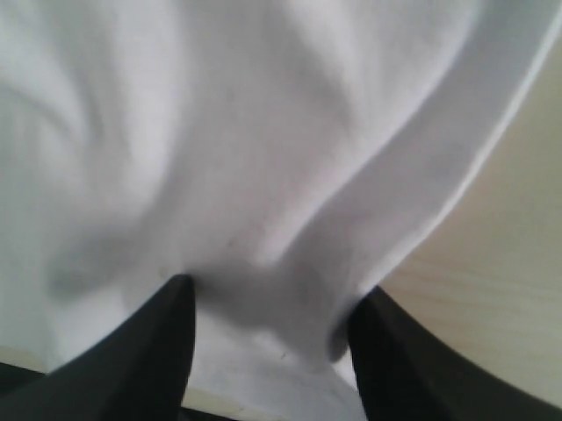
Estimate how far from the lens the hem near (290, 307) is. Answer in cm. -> ~12.5 cm
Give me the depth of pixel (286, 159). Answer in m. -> ~0.101 m
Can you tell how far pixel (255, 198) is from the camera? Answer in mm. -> ~109 mm
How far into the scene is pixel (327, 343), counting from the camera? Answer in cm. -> ~13.0 cm
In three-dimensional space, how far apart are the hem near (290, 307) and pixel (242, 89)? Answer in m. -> ~0.065 m
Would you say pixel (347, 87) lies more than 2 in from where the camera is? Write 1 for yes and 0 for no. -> 1
